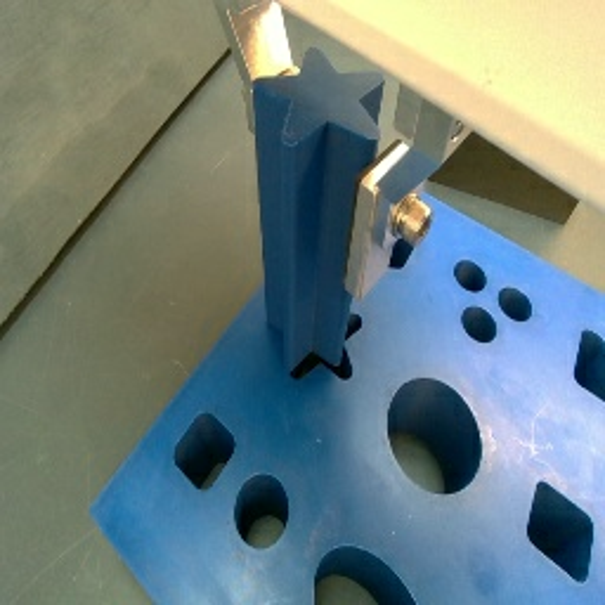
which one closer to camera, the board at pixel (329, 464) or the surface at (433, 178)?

the board at pixel (329, 464)

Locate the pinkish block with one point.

I can't spot any pinkish block.

